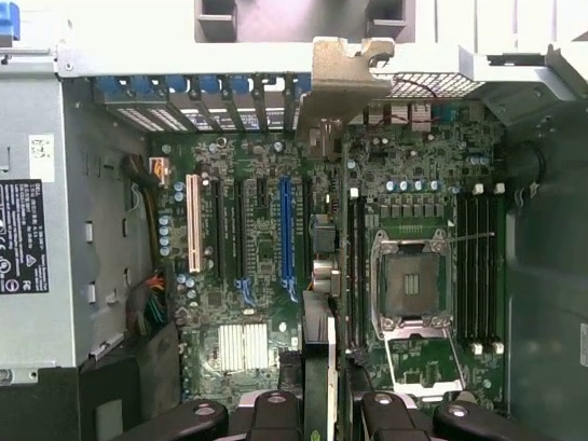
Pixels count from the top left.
Q: Is the CPU socket at pixel 412,281 more distant from the camera than 0.19 meters? (yes/no)
A: Yes.
Q: What's the as-the-crow-flies distance from the surface at 446,436 to the surface at 383,101 (metres)?
A: 0.306 meters.
Q: Guess how far the surface at 14,128 is from the lens. Give it in metres.
A: 0.237 meters.
